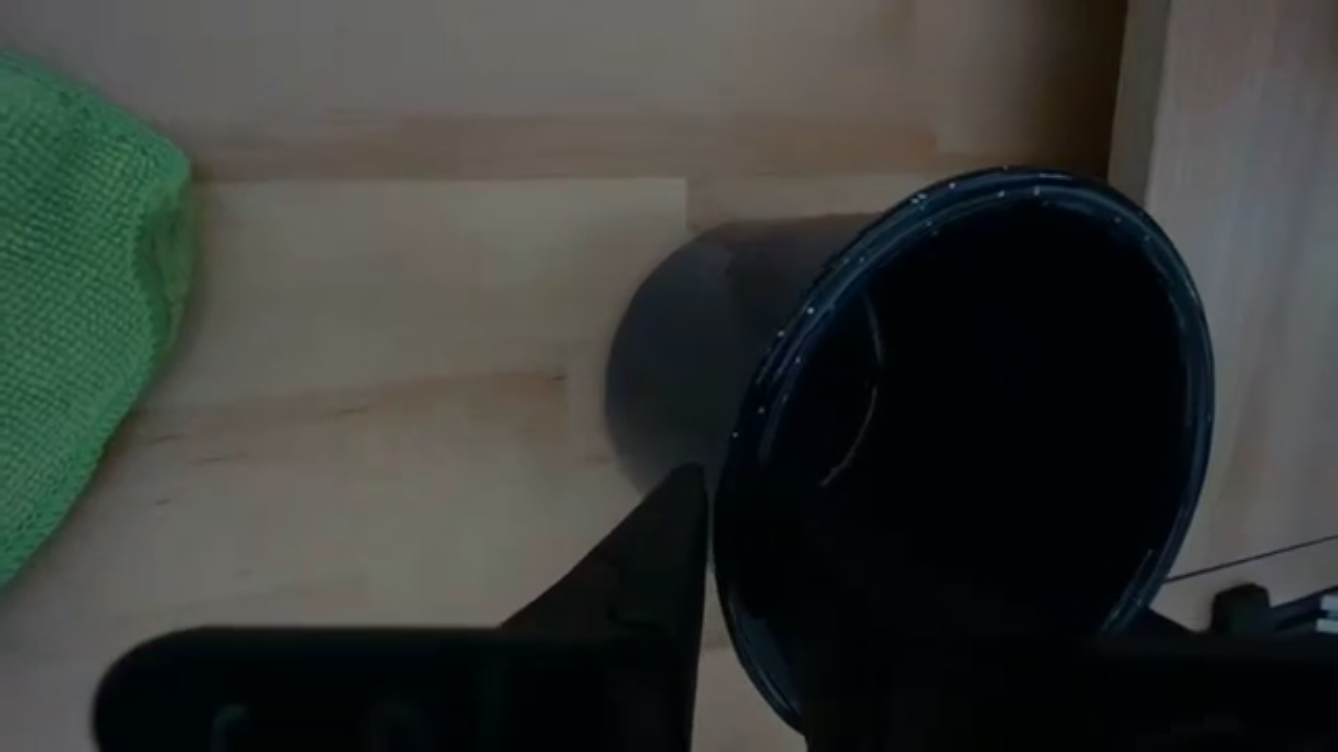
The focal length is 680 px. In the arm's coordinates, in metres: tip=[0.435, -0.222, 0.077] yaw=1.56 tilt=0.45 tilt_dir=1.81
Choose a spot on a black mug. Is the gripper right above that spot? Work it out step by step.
Black mug: at (962, 437)
Going straight down, the gripper lands at: (582, 387)
Error right in the image ≈ 0.087 m
Error up in the image ≈ -0.012 m
Image right, in the arm's axes = (cos(yaw), sin(yaw)) = (cos(1.56), sin(1.56)) = (0.011, 1.000)
Image up, in the arm's axes = (-sin(yaw), cos(yaw)) = (-1.000, 0.011)
Move = error right × image right + error up × image up = 0.087 × (0.011, 1.000) + (-0.012) × (-1.000, 0.011) = (0.013, 0.087) m
Goal = tip + move = (0.435, -0.222) + (0.013, 0.087) = (0.448, -0.135) m
Distance to move = √(0.013² + 0.087²) = 0.088 m
Lined up (within 0.02 m)? 0.088 ≥ 0.02, so no
